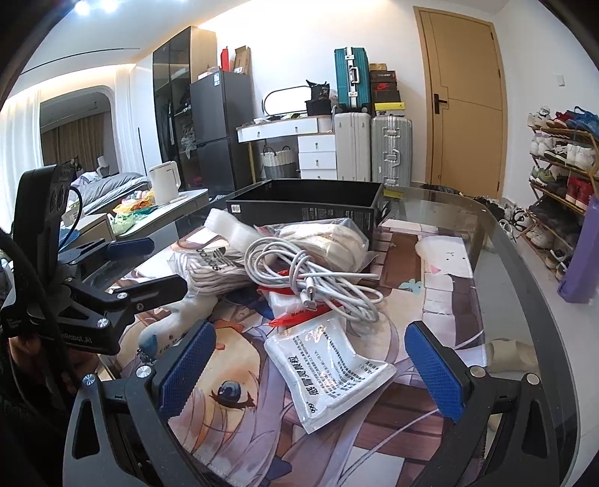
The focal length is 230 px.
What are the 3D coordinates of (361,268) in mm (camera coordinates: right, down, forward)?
(42, 7, 188)

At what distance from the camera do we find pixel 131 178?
1605mm

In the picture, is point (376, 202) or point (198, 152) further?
point (198, 152)

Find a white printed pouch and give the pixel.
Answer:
(330,367)

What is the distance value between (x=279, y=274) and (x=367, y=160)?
185.8cm

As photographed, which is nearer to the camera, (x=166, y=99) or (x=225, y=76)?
(x=225, y=76)

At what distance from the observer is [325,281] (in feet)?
0.536

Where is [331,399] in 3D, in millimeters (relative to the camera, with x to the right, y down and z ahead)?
(12, 80, 114)

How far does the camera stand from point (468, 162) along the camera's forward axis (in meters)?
1.824

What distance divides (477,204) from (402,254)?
39.0 cm

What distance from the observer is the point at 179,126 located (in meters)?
2.178

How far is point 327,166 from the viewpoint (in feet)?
6.345

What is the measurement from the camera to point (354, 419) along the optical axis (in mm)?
114

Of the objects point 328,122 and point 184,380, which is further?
point 328,122

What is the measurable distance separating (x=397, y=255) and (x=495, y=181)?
2.569 m

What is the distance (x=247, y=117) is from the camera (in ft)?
7.040

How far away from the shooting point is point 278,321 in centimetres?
16.9

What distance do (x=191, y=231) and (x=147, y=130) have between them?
3359 mm
